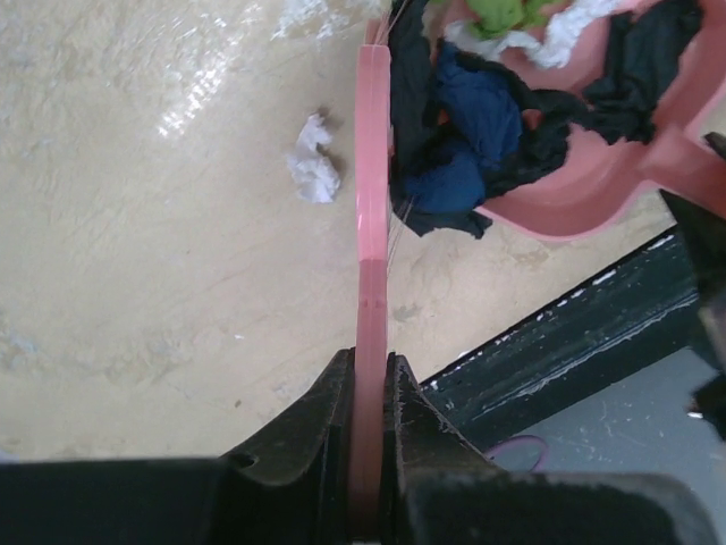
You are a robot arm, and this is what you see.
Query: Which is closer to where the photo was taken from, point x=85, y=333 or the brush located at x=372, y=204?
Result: The brush located at x=372, y=204, I think.
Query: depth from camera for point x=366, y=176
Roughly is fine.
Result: Estimated at 6 in.
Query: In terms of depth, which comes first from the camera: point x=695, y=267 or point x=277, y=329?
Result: Pretty sure it's point x=695, y=267.
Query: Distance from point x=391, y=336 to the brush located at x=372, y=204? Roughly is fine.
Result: ~10 in
